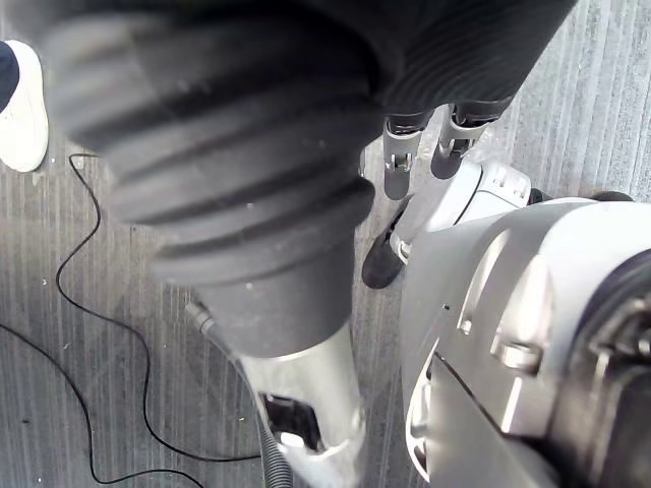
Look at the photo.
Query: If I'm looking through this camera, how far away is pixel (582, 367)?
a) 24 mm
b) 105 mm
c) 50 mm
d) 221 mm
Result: b)
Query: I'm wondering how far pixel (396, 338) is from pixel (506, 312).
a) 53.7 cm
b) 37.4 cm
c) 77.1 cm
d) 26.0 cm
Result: a)
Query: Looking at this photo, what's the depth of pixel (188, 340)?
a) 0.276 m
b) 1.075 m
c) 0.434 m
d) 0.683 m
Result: d)
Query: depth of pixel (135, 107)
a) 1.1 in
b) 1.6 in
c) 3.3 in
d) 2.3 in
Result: b)
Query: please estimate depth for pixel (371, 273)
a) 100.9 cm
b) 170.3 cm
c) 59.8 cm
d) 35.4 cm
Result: c)
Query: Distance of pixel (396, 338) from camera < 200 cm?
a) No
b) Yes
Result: b)
